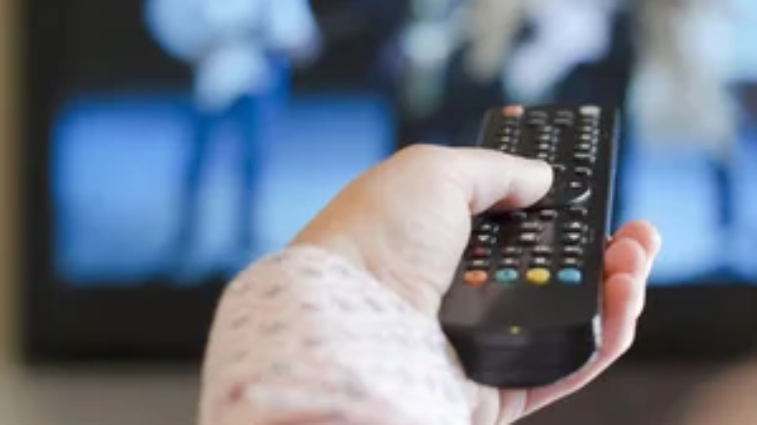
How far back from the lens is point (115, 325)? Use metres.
Around 1.378 m.
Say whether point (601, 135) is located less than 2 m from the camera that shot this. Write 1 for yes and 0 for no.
1
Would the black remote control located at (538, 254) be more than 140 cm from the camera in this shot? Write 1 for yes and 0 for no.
0
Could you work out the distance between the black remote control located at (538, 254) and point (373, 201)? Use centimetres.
Around 8.2 cm.
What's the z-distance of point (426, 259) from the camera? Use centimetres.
Around 86.8 cm.
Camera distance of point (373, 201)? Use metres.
Around 0.861 m.
